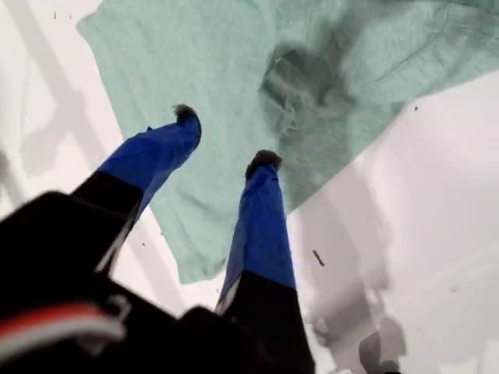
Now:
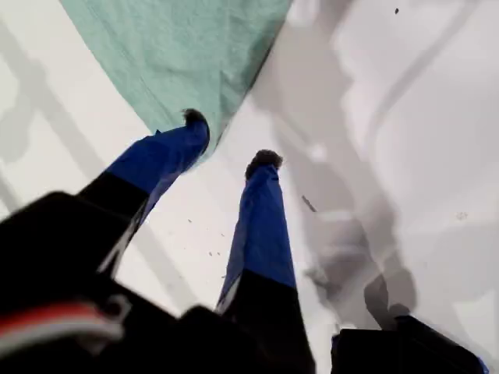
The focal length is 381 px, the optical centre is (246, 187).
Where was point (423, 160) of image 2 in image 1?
[428, 236]
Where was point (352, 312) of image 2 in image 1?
[347, 362]
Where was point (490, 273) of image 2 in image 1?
[475, 343]
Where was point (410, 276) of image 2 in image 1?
[403, 336]
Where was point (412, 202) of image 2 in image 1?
[413, 271]
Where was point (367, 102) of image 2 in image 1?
[384, 178]
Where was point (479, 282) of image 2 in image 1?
[465, 349]
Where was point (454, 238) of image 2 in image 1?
[447, 308]
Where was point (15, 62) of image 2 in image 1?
[56, 88]
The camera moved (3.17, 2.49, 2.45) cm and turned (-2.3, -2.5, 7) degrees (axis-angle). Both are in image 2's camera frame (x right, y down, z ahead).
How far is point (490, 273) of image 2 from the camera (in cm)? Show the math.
In image 1: (475, 343)
Lens distortion: small
With the camera's turn undone = (475, 343) rotated by (2.3, 2.5, -7) degrees = (512, 299)
Disparity in y = 299 - 273 = 26 px
Pixels from centre = 299 - 187 = 112 px
Depth = (focal length * move down - pixels from centre * move ahead) / disparity = (381 * 2.49 - 112 * 2.45) / 26 = (948.69 - 274.4) / 26 = 674.29 / 26 = 25.9 cm
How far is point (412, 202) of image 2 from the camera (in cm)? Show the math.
In image 1: (413, 271)
Lens distortion: small
With the camera's turn undone = (413, 271) rotated by (2.3, 2.5, -7) degrees = (440, 234)
Disparity in y = 234 - 202 = 32 px
Pixels from centre = 234 - 187 = 47 px
Depth = (focal length * move down - pixels from centre * move ahead) / disparity = (381 * 2.49 - 47 * 2.45) / 32 = (948.69 - 115.15) / 32 = 833.54 / 32 = 26.0 cm
